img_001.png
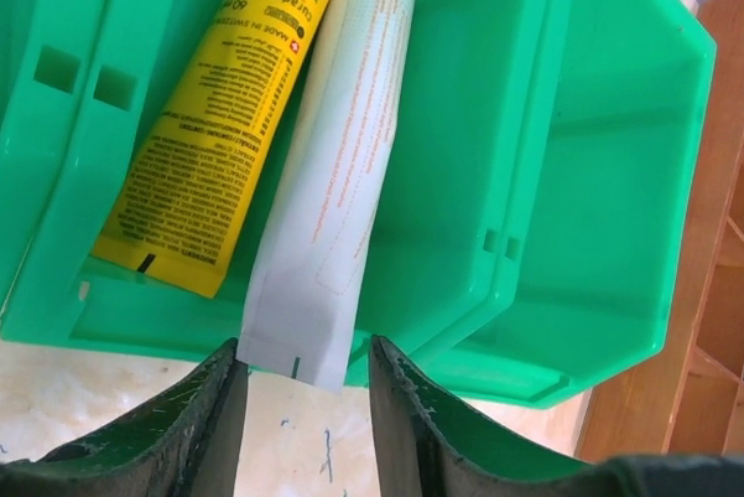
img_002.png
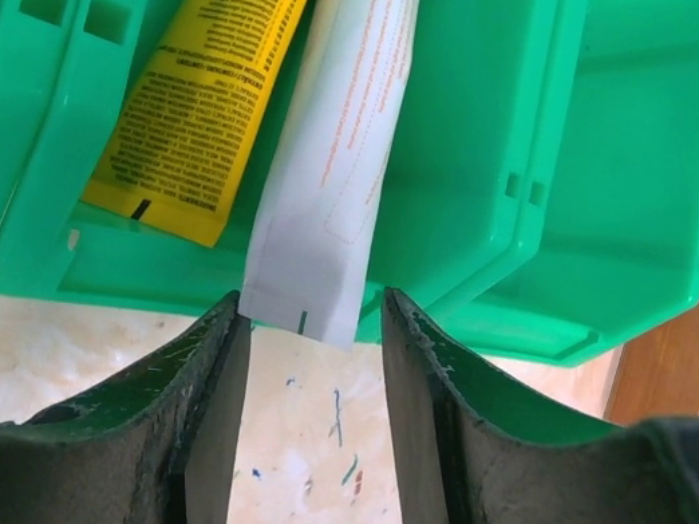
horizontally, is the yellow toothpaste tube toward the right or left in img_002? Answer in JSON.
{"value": "left"}
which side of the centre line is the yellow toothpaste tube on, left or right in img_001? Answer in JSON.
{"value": "left"}
